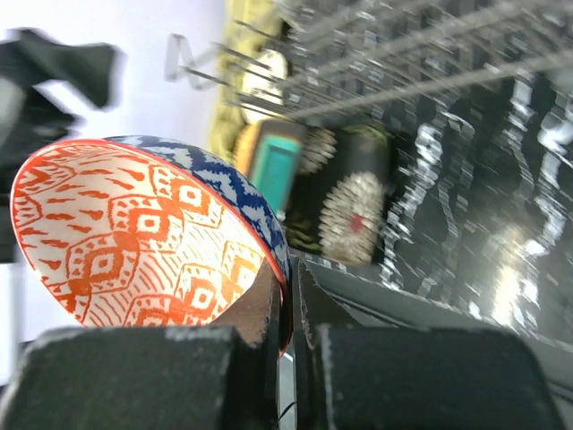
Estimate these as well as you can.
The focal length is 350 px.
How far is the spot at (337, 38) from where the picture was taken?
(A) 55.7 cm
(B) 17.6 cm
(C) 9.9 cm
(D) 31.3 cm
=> (A) 55.7 cm
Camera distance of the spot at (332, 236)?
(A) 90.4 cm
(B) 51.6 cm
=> (B) 51.6 cm
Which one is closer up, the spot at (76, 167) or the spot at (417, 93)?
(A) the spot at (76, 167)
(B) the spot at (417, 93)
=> (A) the spot at (76, 167)
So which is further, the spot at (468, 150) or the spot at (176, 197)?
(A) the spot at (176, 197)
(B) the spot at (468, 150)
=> (B) the spot at (468, 150)
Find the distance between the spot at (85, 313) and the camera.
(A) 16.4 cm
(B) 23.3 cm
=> (A) 16.4 cm
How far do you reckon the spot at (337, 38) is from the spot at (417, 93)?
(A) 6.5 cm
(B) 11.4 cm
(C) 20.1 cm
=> (C) 20.1 cm
